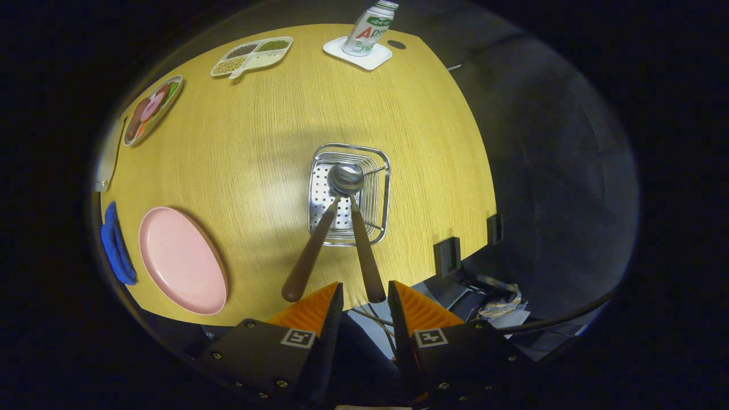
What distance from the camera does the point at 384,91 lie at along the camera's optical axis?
298 mm

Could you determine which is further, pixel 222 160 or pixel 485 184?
pixel 485 184

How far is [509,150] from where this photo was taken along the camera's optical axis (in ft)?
1.90

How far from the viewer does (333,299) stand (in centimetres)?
11.2

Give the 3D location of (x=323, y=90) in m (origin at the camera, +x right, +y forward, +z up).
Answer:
(-0.082, 0.255, 0.246)

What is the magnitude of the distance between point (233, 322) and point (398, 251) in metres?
0.35

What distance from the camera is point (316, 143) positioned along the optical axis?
0.26 m

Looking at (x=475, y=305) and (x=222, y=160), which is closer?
(x=222, y=160)

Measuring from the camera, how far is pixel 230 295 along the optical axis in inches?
8.33

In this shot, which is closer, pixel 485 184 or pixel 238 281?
pixel 238 281

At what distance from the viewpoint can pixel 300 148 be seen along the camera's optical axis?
25.0 cm

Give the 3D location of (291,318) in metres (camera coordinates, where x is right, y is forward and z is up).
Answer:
(-0.044, 0.083, -0.069)

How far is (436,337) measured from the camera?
6.0 cm

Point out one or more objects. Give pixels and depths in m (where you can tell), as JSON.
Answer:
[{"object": "white square coaster", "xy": [371, 62]}, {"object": "fork", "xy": [365, 250]}, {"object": "white divided tray", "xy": [253, 56]}, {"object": "wire cutlery holder", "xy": [322, 199]}, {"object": "spoon", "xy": [326, 222], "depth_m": 0.162}, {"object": "bottle", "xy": [370, 27]}]

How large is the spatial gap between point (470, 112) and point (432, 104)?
153mm

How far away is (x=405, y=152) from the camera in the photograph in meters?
0.32

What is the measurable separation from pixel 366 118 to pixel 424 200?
0.20 m

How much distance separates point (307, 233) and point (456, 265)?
304mm
